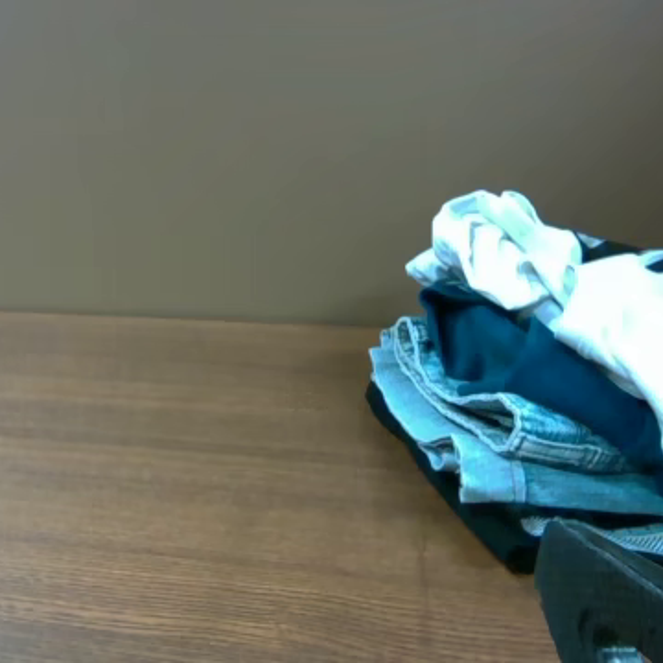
The gap between the jaw tips and the dark garment at [500, 350] is about 32.0cm.
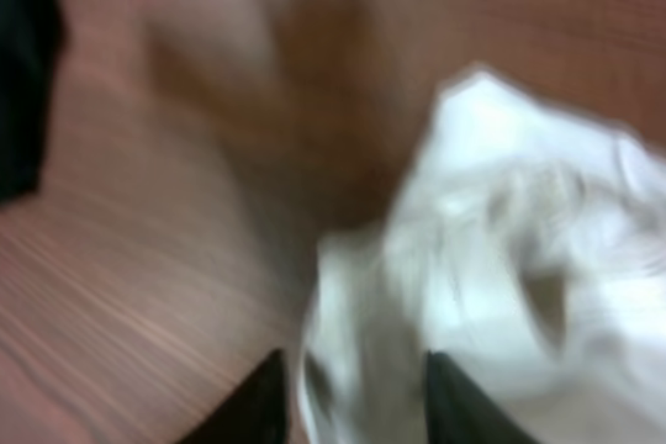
The gap between the jaw tips and the dark garment at [16, 24] is about 33.0cm.
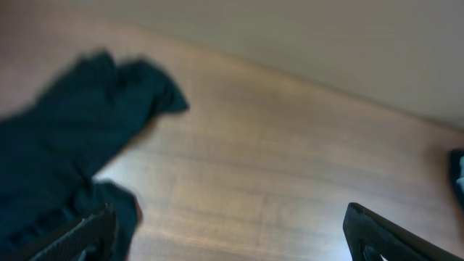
The gap between the jaw tips and the dark garment at [63, 138] is about 38.6cm.
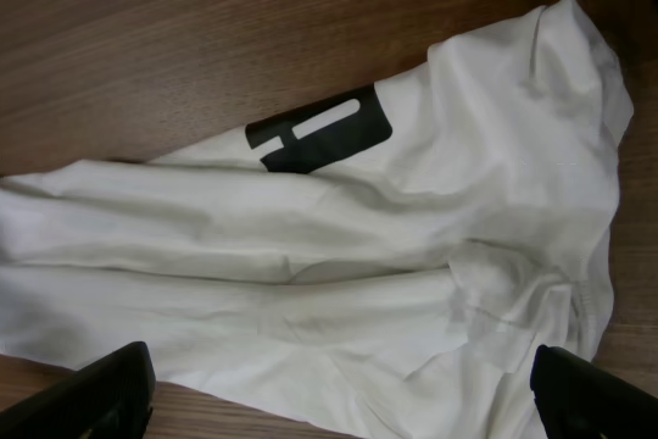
The gap between the jaw tips and the white garment at [345, 294] is about 13.2cm.
